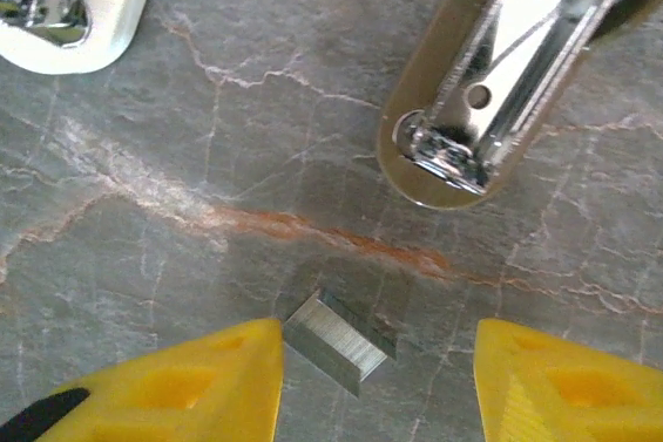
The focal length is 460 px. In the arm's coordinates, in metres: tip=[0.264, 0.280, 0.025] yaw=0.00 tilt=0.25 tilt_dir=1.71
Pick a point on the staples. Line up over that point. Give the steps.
Staples: pixel (338, 334)
Spot straight below the gripper: (381, 318)
Error right in the picture ≈ -0.009 m
Error up in the picture ≈ -0.004 m
Picture right, in the arm's axes = (cos(yaw), sin(yaw)) = (cos(0.00), sin(0.00)) = (1.000, 0.000)
Picture up, in the arm's axes = (-sin(yaw), cos(yaw)) = (0.000, 1.000)
Move = error right × picture right + error up × picture up = -0.009 × (1.000, 0.000) + (-0.004) × (0.000, 1.000) = (-0.009, -0.004) m
Goal = tip + move = (0.264, 0.280) + (-0.009, -0.004) = (0.255, 0.276) m
Distance to move = √((-0.009)² + (-0.004)²) = 0.010 m
Already lined up (within 0.02 m)? 0.010 < 0.02, so yes
